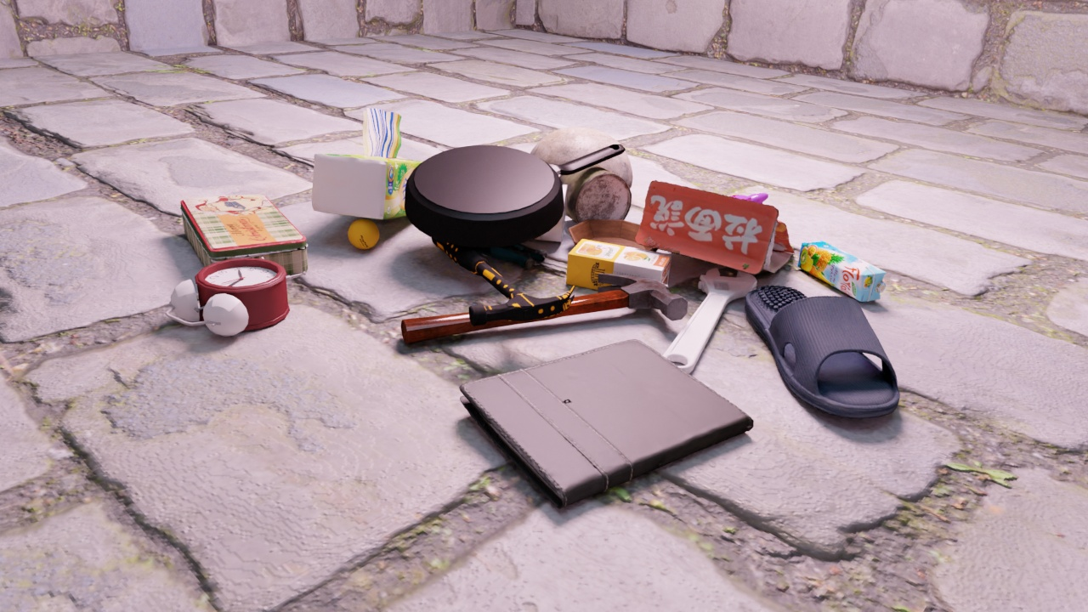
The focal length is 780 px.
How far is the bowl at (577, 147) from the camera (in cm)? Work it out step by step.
Opposite edges: (531, 153), (627, 153)
Physical size across the line of sight ≈ 15.7 cm
Apparent size = 627 − 531 = 96 px
Depth = focal length × physical size / apparent size = 780 × 15.7 / 96 = 127.6 cm
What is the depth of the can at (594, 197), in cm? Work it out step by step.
Opposite edges: (566, 194), (631, 194)
Physical size across the line of sight ≈ 9.5 cm
Apparent size = 631 − 566 = 65 px
Depth = focal length × physical size / apparent size = 780 × 9.5 / 65 = 114.0 cm
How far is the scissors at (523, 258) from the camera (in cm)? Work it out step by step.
Opposite edges: (491, 247), (562, 271)
Physical size across the line of sight ≈ 9.9 cm
Apparent size = √((562 − 491)² + (271 − 247)²) = 75 px
Depth = focal length × physical size / apparent size = 780 × 9.9 / 75 = 103.0 cm
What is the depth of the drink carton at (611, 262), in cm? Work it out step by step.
Opposite edges: (567, 260), (668, 276)
Physical size across the line of sight ≈ 12.4 cm
Apparent size = √((668 − 567)² + (276 − 260)²) = 102 px
Depth = focal length × physical size / apparent size = 780 × 12.4 / 102 = 94.8 cm
